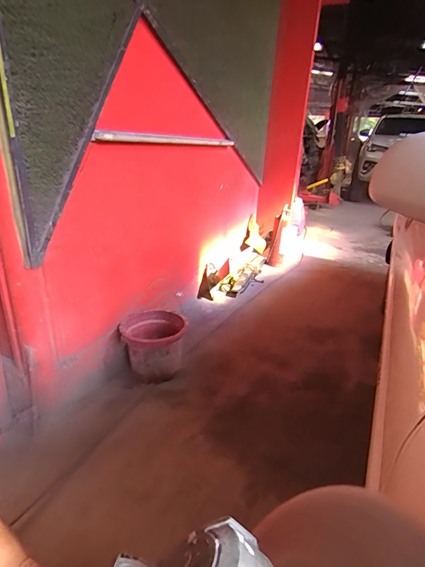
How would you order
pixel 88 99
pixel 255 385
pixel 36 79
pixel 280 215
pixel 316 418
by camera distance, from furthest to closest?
pixel 280 215 → pixel 255 385 → pixel 316 418 → pixel 88 99 → pixel 36 79

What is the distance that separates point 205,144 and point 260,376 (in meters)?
1.164

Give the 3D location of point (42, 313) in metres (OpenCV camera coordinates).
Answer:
(-0.513, 0.090, 1.025)

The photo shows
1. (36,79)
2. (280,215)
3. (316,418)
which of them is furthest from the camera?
(280,215)

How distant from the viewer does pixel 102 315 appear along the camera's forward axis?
50.27 inches

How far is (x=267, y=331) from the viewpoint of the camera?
6.161 ft

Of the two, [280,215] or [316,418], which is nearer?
[316,418]

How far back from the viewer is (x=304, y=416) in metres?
1.305

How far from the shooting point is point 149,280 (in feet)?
5.028

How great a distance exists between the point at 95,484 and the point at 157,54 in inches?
57.53

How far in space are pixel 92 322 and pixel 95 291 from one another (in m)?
0.117

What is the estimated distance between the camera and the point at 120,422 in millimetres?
1187

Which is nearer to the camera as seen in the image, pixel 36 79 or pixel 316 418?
pixel 36 79

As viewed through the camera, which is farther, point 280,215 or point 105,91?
point 280,215

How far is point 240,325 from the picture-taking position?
6.254ft

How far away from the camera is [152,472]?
1.066 metres

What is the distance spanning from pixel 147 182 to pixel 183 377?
0.824 m

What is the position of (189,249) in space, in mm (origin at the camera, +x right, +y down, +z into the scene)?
(-133, -194, 1936)

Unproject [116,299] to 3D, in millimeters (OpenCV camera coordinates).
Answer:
(-380, 64, 1335)

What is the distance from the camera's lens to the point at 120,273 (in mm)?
1327

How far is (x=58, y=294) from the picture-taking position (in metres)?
1.068

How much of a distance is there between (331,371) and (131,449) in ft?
3.197

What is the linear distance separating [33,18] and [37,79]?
0.414 feet
